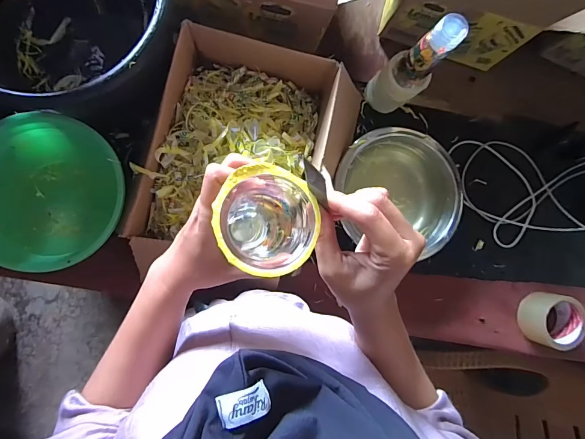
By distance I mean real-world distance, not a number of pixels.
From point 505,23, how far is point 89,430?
800mm

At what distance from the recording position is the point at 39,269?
0.472m

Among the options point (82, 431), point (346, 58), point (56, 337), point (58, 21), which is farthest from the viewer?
point (56, 337)

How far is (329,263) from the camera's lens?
0.809 feet

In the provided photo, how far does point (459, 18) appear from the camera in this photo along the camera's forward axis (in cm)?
47.1

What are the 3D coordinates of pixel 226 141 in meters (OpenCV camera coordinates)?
(-0.106, -0.124, 0.531)

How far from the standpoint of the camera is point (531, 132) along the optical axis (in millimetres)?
735

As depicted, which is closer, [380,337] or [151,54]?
[380,337]

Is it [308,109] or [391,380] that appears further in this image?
[308,109]

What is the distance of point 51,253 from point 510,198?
2.772 feet

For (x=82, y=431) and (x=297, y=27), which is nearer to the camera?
(x=82, y=431)

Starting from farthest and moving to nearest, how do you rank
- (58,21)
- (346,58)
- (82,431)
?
(346,58) → (58,21) → (82,431)

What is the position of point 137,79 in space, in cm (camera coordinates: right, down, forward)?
(-26.4, -23.7, 55.5)

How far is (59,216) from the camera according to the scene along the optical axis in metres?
0.538

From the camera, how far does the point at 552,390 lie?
100.1 centimetres

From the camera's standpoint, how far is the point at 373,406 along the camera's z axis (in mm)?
254

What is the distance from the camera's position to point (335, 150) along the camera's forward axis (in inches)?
21.68

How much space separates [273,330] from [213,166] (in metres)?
0.199

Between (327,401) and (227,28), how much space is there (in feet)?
1.923

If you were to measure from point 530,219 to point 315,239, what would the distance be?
0.669m

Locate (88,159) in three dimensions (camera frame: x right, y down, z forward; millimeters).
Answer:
(-327, -95, 516)

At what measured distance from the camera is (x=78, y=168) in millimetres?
525

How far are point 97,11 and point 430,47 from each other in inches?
19.66
